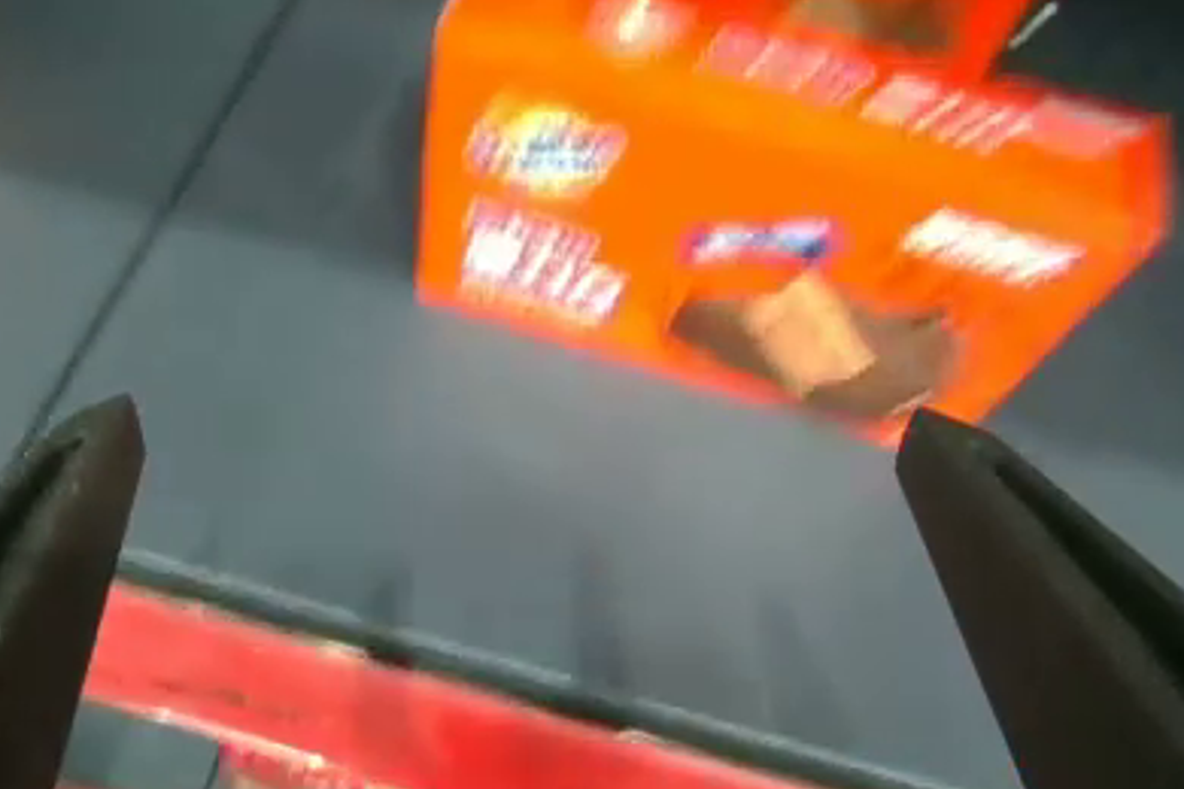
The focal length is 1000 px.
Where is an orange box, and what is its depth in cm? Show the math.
Pixel: (830, 232)
Endpoints: (430, 117), (1097, 299)
Size in pixels = √((1097 − 430)² + (299 − 117)²) = 691 px
Physical size ≈ 17.1 cm
Distance from the camera = focal length × physical size / size in pixels = 1000 × 17.1 / 691 = 24.7 cm
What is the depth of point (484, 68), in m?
0.25
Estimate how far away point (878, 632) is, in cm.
27.2
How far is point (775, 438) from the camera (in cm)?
30.3
